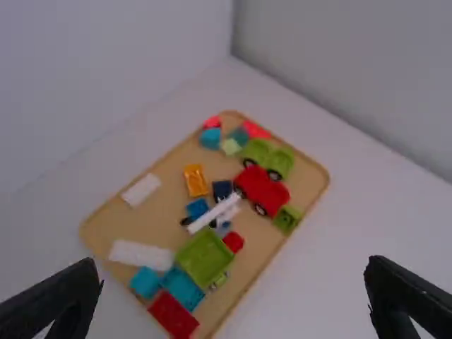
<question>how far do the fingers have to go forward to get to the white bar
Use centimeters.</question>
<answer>28.1 cm</answer>
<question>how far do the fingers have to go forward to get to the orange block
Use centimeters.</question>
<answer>35.0 cm</answer>
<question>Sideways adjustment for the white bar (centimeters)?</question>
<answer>2.8 cm left</answer>
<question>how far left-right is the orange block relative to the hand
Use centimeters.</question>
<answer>6.4 cm left</answer>
